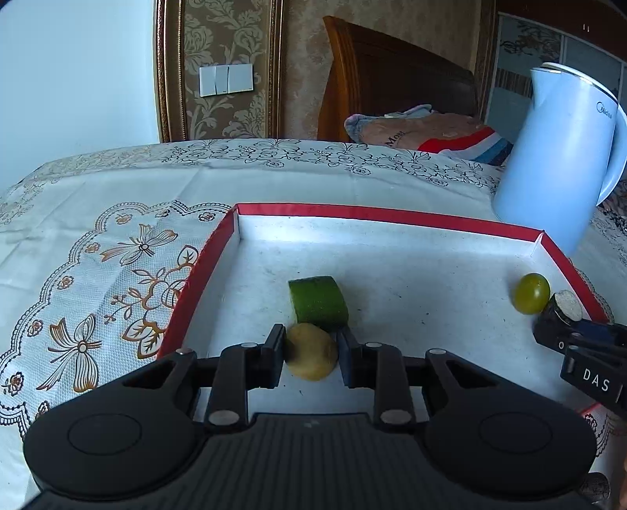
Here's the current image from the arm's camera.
Given the surface at column 241, row 364 and the surface at column 512, row 119, the farther one from the lens is the surface at column 512, row 119.
When the surface at column 231, row 255 and the surface at column 487, row 355 are compared by distance to the camera, the closer is the surface at column 487, row 355.
Of the two, the surface at column 236, row 281 and the surface at column 390, row 412, the farther is the surface at column 236, row 281.
The surface at column 126, row 231 lies at a distance from the surface at column 241, row 364 of about 24.3 cm.
The camera is separated from the surface at column 126, row 231 by 25.4 cm.
